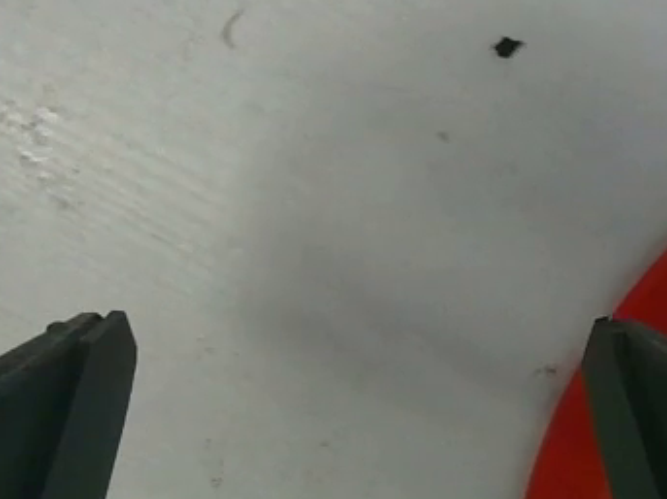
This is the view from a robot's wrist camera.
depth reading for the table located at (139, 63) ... 0.197 meters.
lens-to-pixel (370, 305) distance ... 0.208 meters.
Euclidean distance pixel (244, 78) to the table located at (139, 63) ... 0.025 meters.
